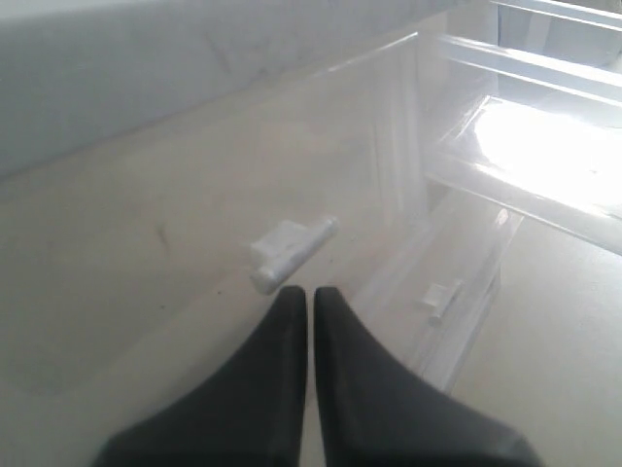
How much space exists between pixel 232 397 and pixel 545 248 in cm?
39.0

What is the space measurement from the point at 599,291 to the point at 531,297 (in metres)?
0.045

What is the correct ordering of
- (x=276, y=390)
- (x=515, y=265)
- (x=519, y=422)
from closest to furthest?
(x=276, y=390) → (x=519, y=422) → (x=515, y=265)

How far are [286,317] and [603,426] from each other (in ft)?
0.776

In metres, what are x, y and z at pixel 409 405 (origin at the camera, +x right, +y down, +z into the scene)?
(0.013, 0.025, 0.062)

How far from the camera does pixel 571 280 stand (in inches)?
14.02

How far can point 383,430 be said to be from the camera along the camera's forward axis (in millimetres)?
55

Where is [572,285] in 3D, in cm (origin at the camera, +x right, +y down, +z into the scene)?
(19.2, 5.3, 35.2)

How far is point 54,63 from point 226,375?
0.062 metres

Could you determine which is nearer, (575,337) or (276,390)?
(276,390)

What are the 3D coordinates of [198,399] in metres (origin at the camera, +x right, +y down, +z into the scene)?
(-0.016, 0.026, 0.068)

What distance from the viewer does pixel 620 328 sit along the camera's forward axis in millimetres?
306

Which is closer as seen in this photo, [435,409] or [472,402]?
[435,409]

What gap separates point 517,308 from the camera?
34.0cm

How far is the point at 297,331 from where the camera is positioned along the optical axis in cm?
9.6

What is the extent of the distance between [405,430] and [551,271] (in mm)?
361

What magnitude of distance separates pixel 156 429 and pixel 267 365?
0.074 feet

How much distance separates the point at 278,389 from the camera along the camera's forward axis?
71mm

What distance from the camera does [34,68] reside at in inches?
3.29

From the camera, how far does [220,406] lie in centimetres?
6.5

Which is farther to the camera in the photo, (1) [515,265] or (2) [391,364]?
(1) [515,265]

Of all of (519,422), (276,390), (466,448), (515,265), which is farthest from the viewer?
(515,265)

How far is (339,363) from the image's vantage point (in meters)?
0.078
